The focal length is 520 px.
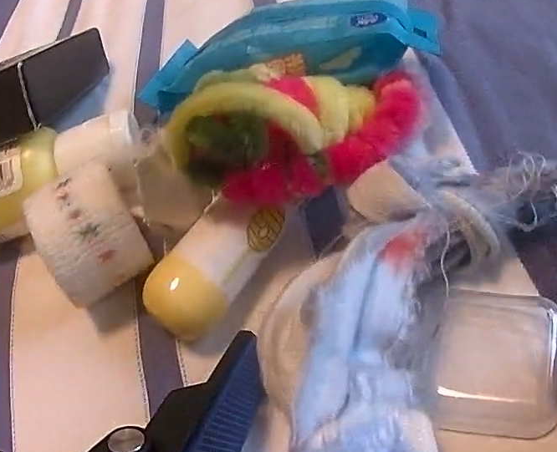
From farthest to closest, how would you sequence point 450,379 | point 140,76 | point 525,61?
point 140,76
point 525,61
point 450,379

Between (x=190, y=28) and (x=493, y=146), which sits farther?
(x=190, y=28)

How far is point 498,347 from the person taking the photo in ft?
0.360

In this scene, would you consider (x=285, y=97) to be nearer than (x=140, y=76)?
Yes

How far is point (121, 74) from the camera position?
202mm

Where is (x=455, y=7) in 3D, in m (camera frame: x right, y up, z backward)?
(0.071, 0.094, -0.195)

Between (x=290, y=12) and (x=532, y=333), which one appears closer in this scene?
(x=532, y=333)

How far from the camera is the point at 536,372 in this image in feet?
0.341

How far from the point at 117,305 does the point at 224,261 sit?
38 mm

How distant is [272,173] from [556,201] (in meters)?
0.068

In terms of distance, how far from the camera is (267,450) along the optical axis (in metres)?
0.109

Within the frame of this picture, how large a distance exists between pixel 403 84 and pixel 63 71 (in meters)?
0.112

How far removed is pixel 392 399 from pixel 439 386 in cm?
5.0

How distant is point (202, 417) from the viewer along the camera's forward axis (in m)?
0.084

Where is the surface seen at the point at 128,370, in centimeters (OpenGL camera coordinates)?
(-4.0, -3.7, -12.6)

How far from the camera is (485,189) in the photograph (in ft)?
0.366

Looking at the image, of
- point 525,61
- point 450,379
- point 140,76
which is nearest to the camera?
point 450,379

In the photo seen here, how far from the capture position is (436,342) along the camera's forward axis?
0.114m

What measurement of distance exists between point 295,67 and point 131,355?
87 millimetres

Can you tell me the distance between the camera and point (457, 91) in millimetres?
164

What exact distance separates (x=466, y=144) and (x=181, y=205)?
8.8cm

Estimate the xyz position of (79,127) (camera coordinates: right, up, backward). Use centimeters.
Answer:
(-6.3, 2.9, -15.0)

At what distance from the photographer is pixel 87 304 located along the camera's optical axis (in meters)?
0.129
